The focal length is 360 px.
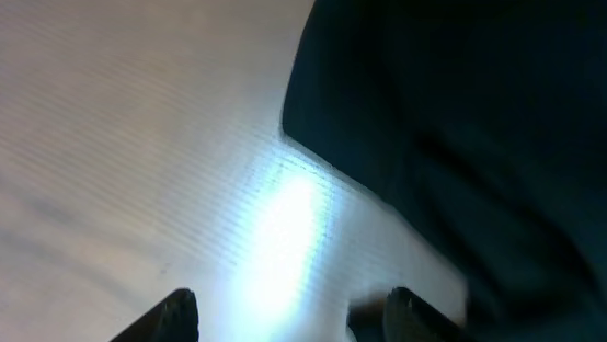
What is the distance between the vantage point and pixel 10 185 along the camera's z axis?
0.241 m

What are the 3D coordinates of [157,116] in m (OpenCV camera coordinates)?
(-0.085, -0.032, 0.205)

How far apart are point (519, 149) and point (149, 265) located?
9.25 inches

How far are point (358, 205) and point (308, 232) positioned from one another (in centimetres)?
3.5

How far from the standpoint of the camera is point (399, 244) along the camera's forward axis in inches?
8.01

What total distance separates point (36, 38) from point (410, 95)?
213 mm

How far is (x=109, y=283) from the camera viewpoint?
10.00 inches

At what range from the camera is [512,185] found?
182mm

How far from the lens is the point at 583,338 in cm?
19.7

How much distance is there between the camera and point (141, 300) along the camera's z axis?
253mm

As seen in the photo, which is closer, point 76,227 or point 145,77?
point 145,77

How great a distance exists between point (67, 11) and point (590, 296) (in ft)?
1.055

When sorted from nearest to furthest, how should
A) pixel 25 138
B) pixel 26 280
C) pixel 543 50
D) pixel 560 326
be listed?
pixel 543 50
pixel 560 326
pixel 25 138
pixel 26 280

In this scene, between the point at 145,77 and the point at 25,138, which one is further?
the point at 25,138

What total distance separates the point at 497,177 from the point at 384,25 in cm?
9.4

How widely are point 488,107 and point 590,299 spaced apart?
117mm

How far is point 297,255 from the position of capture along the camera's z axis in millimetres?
218

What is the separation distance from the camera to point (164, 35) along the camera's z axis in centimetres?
18.9

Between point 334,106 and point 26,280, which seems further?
point 26,280

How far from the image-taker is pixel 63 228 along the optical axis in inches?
9.64

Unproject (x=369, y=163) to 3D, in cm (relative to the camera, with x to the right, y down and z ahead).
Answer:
(3.5, -0.4, 19.1)

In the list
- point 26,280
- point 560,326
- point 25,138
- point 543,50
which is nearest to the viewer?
point 543,50

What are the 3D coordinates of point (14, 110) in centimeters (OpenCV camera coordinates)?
(-18.5, -3.9, 22.0)
